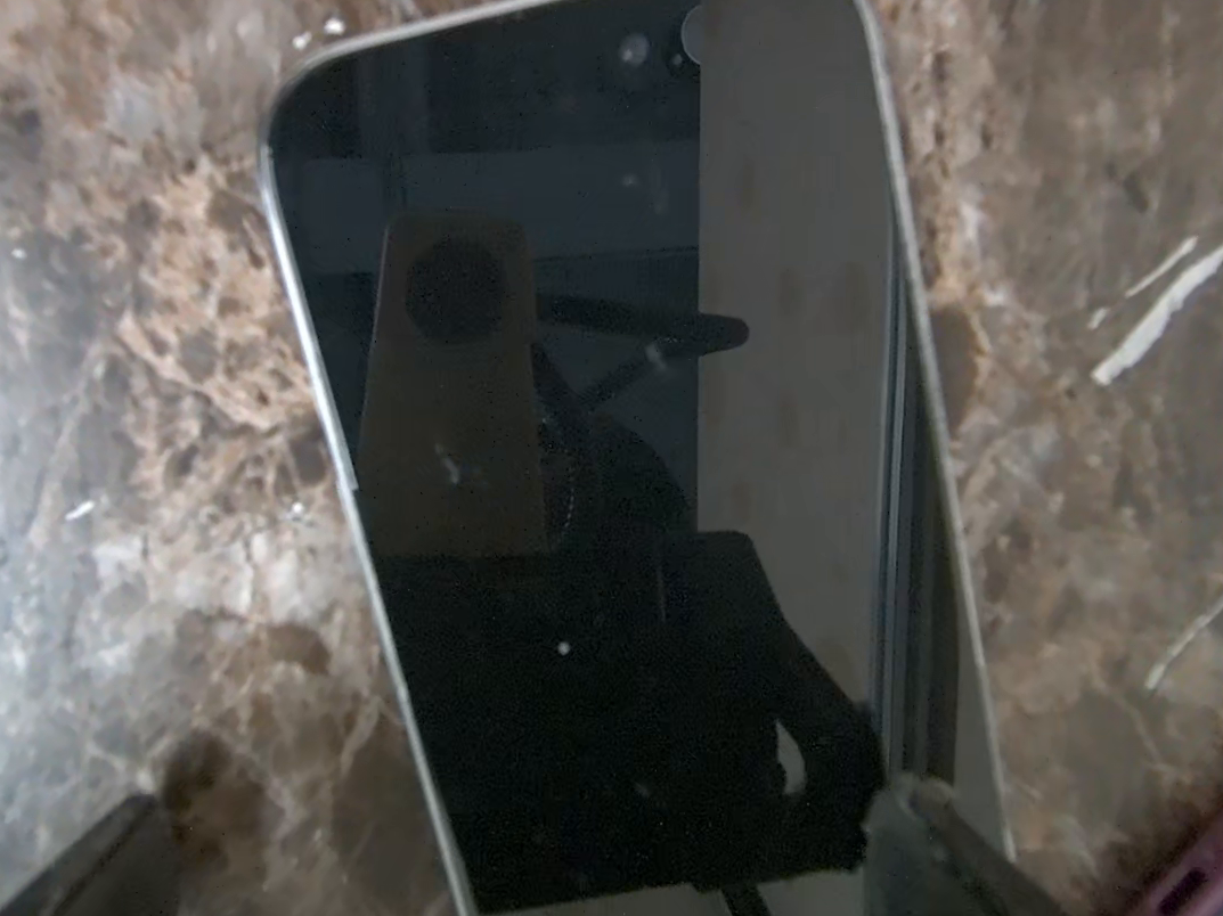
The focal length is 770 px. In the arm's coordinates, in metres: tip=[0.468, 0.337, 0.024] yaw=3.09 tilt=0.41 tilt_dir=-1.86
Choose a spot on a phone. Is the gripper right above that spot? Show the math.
Phone: at (616, 425)
Spot straight below the gripper: (516, 828)
Error right in the picture ≈ 0.012 m
Error up in the picture ≈ 0.047 m
Picture right, in the arm's axes = (cos(yaw), sin(yaw)) = (cos(3.09), sin(3.09)) = (-0.999, 0.052)
Picture up, in the arm's axes = (-sin(yaw), cos(yaw)) = (-0.052, -0.999)
Move = error right × picture right + error up × picture up = 0.012 × (-0.999, 0.052) + 0.047 × (-0.052, -0.999) = (-0.014, -0.046) m
Target = tip + move = (0.468, 0.337) + (-0.014, -0.046) = (0.454, 0.291) m
Length of the move = √((-0.014)² + (-0.046)²) = 0.048 m
Lined up (within 0.02 m)? 0.048 ≥ 0.02, so no
